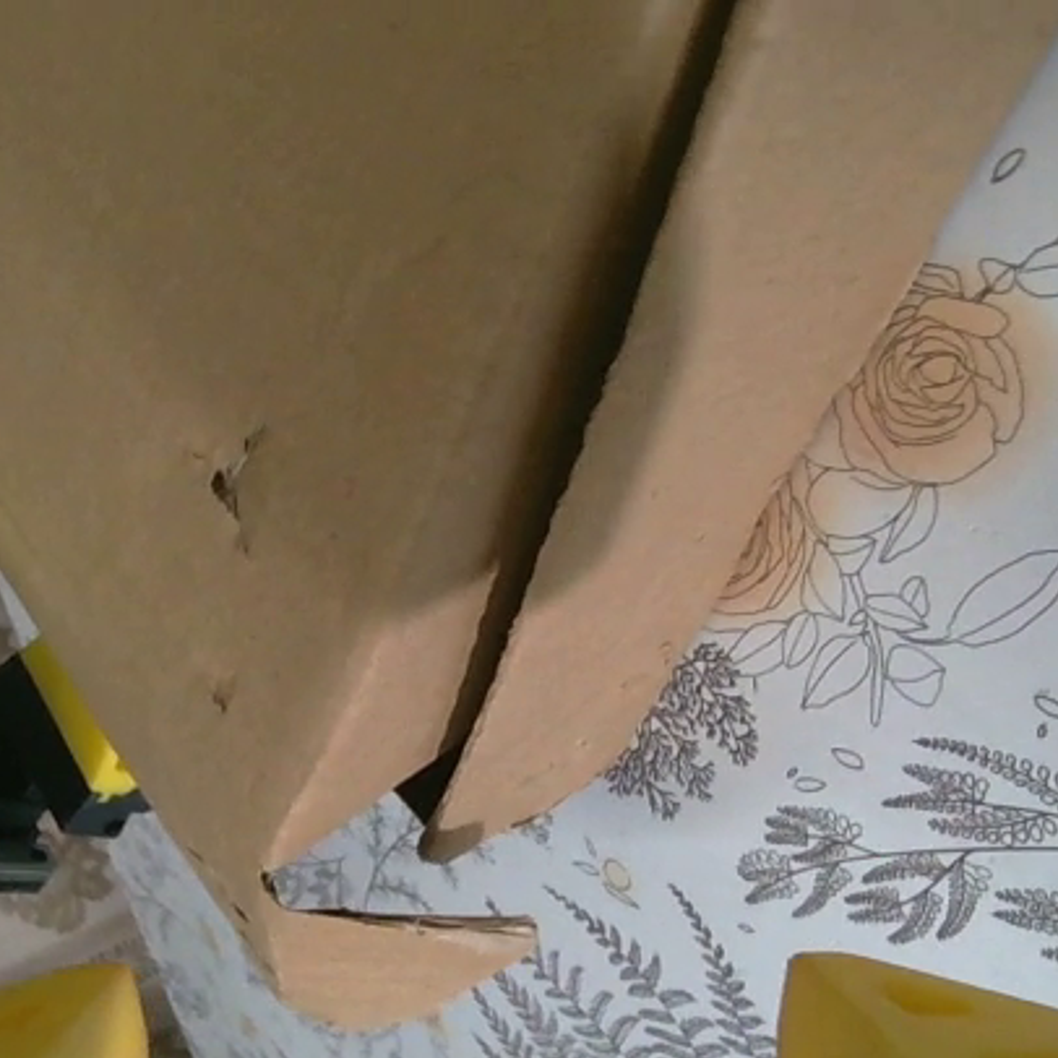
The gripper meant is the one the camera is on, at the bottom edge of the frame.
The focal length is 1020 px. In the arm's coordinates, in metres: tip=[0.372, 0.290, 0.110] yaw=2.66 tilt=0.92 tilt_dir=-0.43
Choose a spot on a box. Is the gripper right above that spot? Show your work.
Box: at (243, 293)
Where the gripper would land: (979, 686)
Error right in the picture ~ -0.067 m
Error up in the picture ~ 0.053 m
Picture right, in the arm's axes = (cos(yaw), sin(yaw)) = (cos(2.66), sin(2.66)) = (-0.886, 0.463)
Picture up, in the arm's axes = (-sin(yaw), cos(yaw)) = (-0.463, -0.886)
Move = error right * picture right + error up * picture up = -0.067 * (-0.886, 0.463) + 0.053 * (-0.463, -0.886) = (0.035, -0.078) m
Target = tip + move = (0.372, 0.290) + (0.035, -0.078) = (0.407, 0.212) m
Length of the move = sqrt(0.035**2 + (-0.078)**2) = 0.085 m
Lined up (within 0.02 m)? 0.085 >= 0.02, so no
